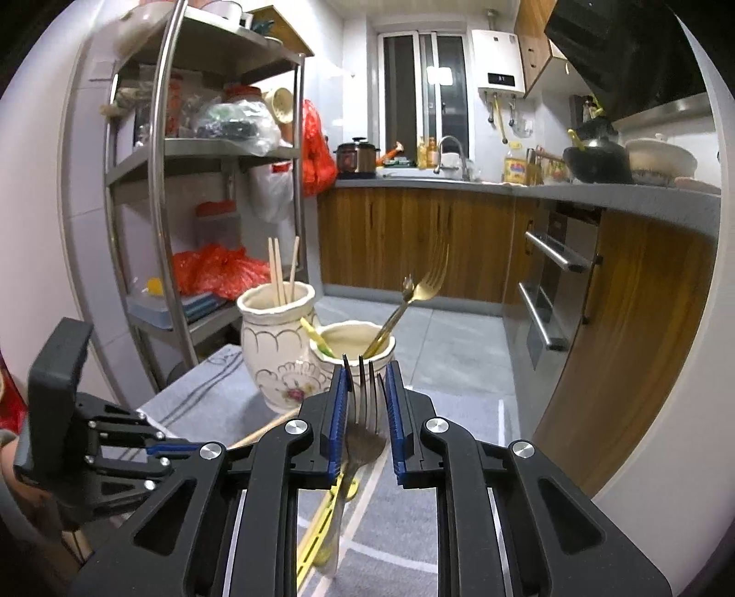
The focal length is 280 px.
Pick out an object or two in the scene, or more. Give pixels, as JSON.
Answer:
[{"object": "steel fork", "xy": [363, 423]}]

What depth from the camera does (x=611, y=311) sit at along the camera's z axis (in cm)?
36.7

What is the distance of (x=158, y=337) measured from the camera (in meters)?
0.59

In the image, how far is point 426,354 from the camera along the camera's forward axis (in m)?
1.32

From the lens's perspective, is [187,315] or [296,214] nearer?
[187,315]

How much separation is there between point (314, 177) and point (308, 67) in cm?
82.7

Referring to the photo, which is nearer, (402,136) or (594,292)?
(594,292)

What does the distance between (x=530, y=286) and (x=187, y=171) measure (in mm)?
1372

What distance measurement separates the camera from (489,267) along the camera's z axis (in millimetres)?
1553

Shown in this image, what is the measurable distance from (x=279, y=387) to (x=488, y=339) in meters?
1.37

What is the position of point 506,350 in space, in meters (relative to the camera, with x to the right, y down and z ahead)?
(0.699, 0.239, 1.307)

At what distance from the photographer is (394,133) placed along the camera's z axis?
79.85 inches

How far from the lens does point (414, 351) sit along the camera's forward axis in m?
1.35

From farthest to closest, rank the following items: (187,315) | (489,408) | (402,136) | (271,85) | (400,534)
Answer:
(402,136), (271,85), (187,315), (489,408), (400,534)

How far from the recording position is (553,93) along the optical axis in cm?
118.2

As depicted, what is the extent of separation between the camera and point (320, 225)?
179.5cm

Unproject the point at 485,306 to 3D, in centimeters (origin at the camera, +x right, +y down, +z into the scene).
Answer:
(72.1, 1.5, 164.7)

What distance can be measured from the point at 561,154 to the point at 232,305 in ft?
6.68
